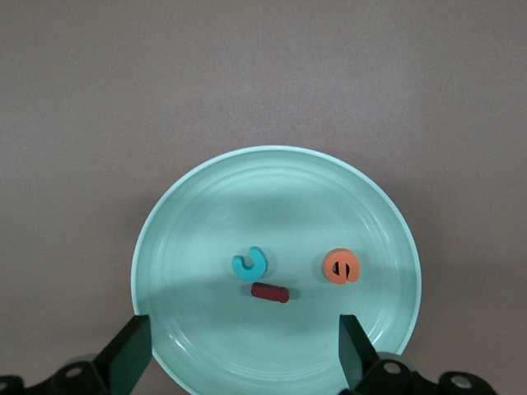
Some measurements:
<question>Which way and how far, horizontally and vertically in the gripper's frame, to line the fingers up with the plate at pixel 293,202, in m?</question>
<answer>0.030 metres to the right and 0.056 metres up.</answer>
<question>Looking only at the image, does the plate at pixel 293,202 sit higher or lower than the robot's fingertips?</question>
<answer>Higher.</answer>
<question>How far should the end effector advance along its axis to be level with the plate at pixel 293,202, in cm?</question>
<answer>About 7.1 centimetres.</answer>
